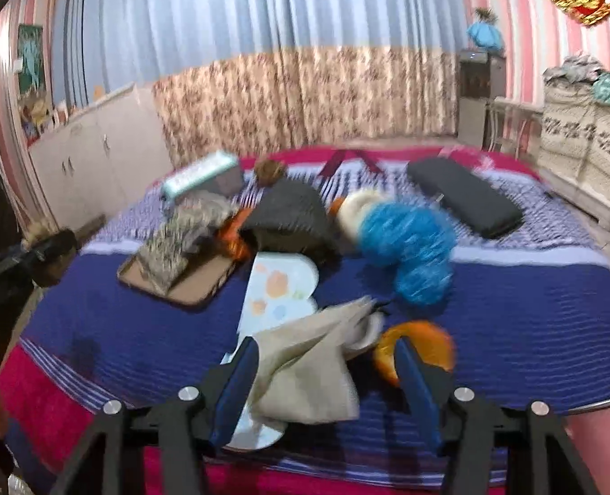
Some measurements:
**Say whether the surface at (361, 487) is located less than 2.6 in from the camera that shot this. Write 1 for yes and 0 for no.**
0

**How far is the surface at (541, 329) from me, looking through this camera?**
5.4 in

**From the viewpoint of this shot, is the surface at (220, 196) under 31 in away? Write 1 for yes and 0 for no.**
1

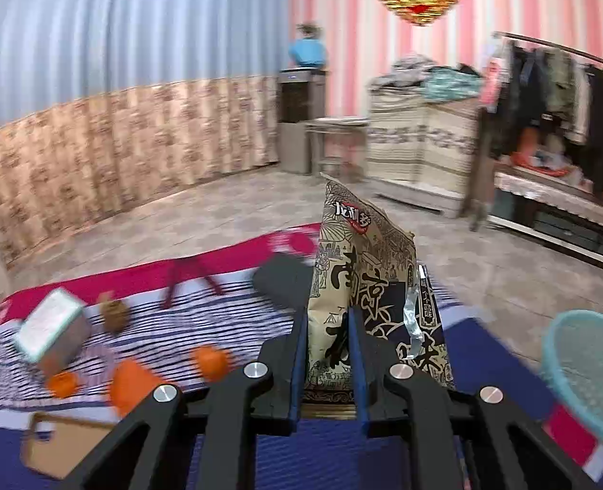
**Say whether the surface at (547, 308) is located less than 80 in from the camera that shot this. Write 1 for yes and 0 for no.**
1

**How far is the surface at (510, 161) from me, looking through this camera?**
66.8 in

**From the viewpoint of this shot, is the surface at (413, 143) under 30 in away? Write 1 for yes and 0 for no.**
0

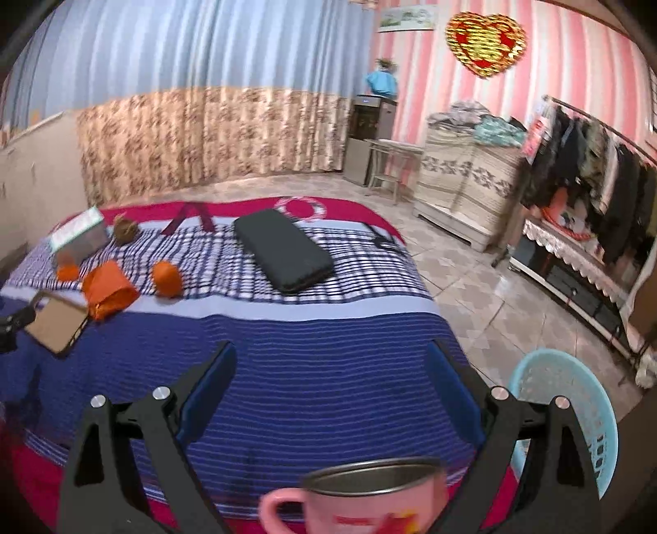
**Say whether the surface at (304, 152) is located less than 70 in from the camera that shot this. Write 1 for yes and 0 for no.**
0

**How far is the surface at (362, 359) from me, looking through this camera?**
8.3 in

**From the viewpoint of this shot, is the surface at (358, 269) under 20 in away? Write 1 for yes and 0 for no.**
1

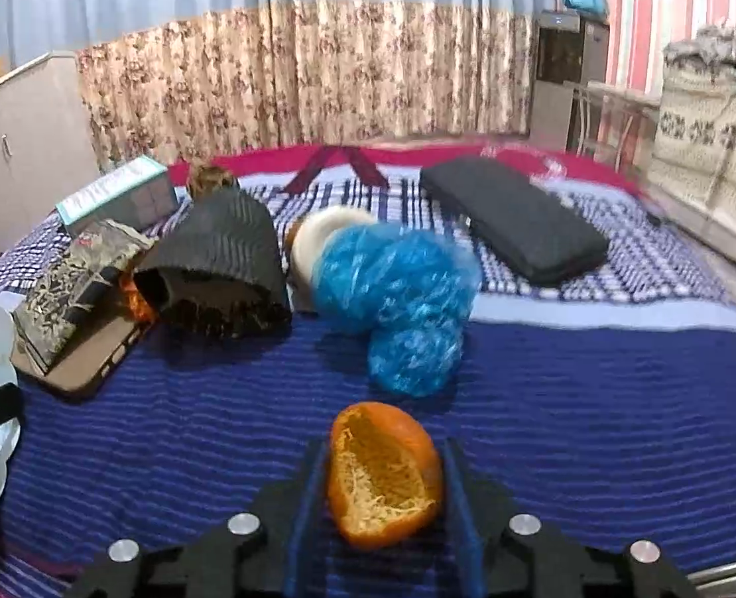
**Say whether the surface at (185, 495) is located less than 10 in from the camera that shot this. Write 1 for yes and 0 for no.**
1

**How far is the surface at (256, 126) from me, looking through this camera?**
83.9 in

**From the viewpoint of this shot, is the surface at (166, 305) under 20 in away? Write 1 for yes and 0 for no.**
1

